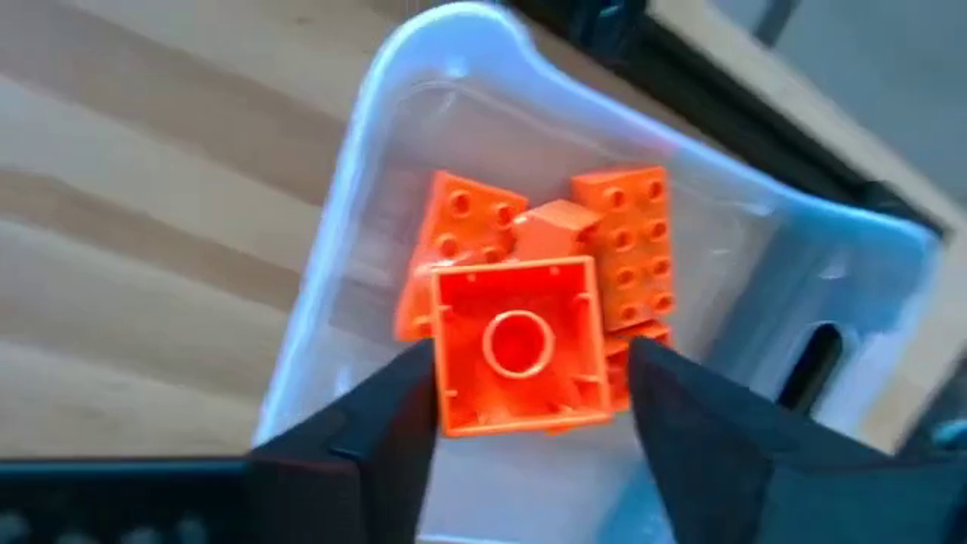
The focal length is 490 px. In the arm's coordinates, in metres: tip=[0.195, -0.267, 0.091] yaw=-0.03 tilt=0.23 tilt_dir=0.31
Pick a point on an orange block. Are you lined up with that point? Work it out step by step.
Orange block: at (472, 212)
Going straight down, the gripper lands at: (540, 355)
Error right in the image ~ -0.002 m
Error up in the image ~ 0.020 m
Image right, in the arm's axes = (cos(yaw), sin(yaw)) = (cos(-0.03), sin(-0.03)) = (1.000, -0.030)
Image up, in the arm's axes = (-sin(yaw), cos(yaw)) = (0.030, 1.000)
Move = error right * image right + error up * image up = -0.002 * (1.000, -0.030) + 0.020 * (0.030, 1.000) = (-0.001, 0.020) m
New position = tip + move = (0.195, -0.267) + (-0.001, 0.020) = (0.194, -0.247) m
Length of the move = sqrt((-0.001)**2 + 0.020**2) = 0.02002 m
Lined up (within 0.02 m)? 0.02002 >= 0.02, so no
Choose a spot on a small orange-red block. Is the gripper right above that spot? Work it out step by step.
Small orange-red block: at (626, 195)
Going straight down, the gripper lands at: (540, 355)
Error right in the image ~ 0.057 m
Error up in the image ~ 0.025 m
Image right, in the arm's axes = (cos(yaw), sin(yaw)) = (cos(-0.03), sin(-0.03)) = (1.000, -0.030)
Image up, in the arm's axes = (-sin(yaw), cos(yaw)) = (0.030, 1.000)
Move = error right * image right + error up * image up = 0.057 * (1.000, -0.030) + 0.025 * (0.030, 1.000) = (0.058, 0.023) m
New position = tip + move = (0.195, -0.267) + (0.058, 0.023) = (0.253, -0.244) m
Length of the move = sqrt(0.058**2 + 0.023**2) = 0.062 m
Lined up (within 0.02 m)? 0.062 >= 0.02, so no
